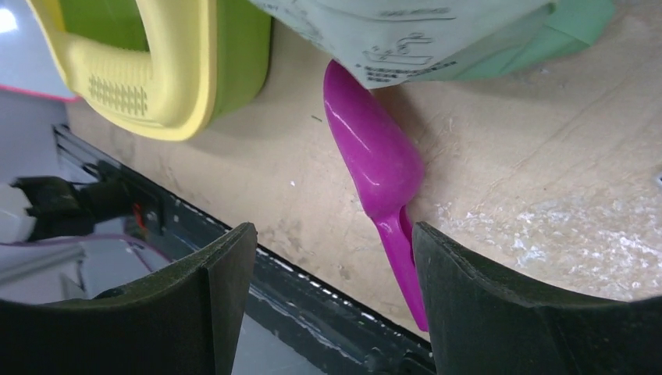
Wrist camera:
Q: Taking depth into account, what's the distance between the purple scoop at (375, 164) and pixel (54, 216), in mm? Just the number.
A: 469
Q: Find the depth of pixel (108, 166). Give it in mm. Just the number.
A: 592
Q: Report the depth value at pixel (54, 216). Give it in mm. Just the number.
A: 454
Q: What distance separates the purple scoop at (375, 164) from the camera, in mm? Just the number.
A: 230
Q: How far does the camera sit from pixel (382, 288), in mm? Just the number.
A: 328
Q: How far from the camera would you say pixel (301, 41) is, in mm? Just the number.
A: 302
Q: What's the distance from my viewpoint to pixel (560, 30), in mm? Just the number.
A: 171
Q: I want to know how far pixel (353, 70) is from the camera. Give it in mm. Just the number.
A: 144
